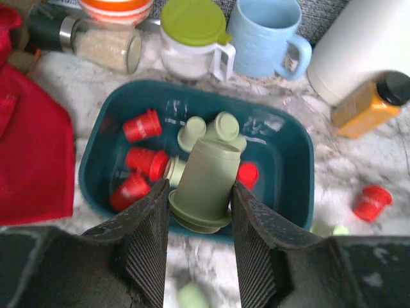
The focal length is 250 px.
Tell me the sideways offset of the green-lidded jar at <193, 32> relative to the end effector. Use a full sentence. To be in line with the green-lidded jar at <193, 32>, the fingertips should slide 0.8 cm left.
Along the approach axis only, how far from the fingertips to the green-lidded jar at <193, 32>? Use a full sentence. To be level with the green-lidded jar at <193, 32>, the gripper must still advance 23.0 cm.
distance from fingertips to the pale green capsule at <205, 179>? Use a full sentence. Measured from the fingertips, the pale green capsule at <205, 179> is 1.7 cm away.
